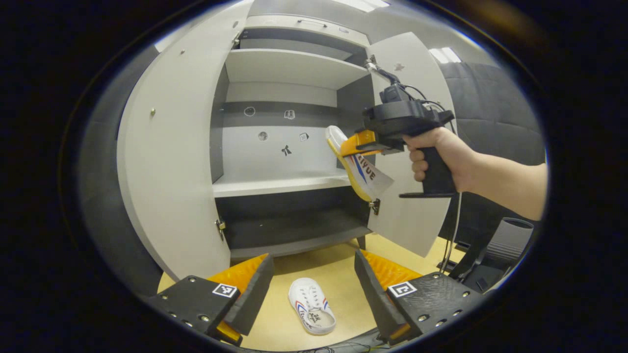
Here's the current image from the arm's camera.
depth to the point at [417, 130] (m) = 0.167
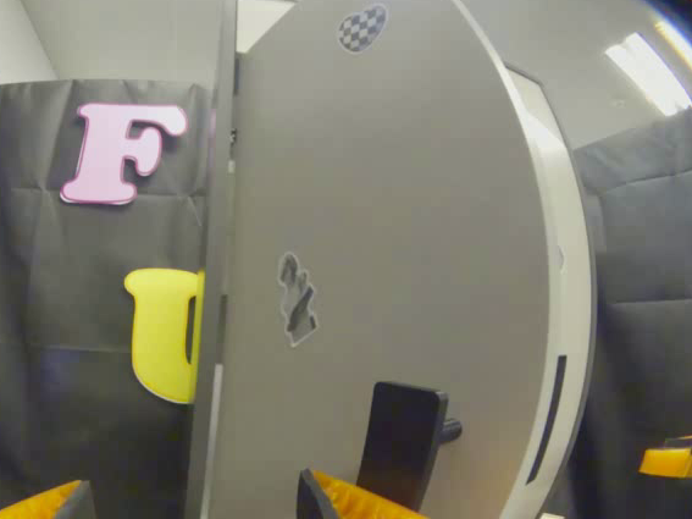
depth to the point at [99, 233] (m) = 0.349
